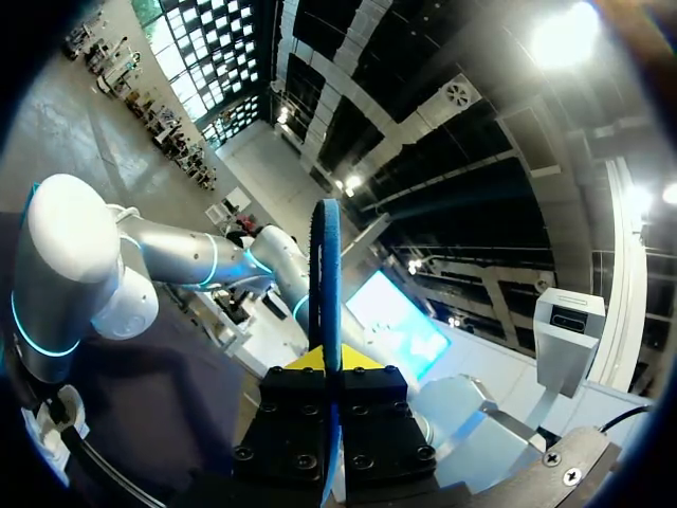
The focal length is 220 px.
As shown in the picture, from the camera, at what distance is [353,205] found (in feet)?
25.972

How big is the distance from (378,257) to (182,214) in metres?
6.299

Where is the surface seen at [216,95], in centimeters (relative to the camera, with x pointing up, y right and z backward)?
(556.4, -408.1, -526.3)

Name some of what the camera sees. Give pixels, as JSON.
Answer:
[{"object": "insole", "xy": [326, 266]}]

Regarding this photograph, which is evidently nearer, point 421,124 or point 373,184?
point 421,124

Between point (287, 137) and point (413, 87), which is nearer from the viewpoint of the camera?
point (413, 87)

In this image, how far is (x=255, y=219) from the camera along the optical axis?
6937 millimetres

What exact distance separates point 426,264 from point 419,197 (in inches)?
93.75

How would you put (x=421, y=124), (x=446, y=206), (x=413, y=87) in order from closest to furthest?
1. (x=413, y=87)
2. (x=421, y=124)
3. (x=446, y=206)

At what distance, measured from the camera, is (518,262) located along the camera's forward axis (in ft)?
12.053

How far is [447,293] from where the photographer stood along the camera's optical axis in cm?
653.6

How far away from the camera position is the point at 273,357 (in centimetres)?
287.2

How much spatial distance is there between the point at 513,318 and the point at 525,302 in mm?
799

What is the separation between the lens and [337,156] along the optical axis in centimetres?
659.6

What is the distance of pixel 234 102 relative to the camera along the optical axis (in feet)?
19.911

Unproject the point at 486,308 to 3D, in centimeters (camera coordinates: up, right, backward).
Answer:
(-143.4, 437.4, -537.8)

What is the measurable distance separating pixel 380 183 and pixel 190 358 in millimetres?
6198

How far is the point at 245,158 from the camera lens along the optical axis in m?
7.327
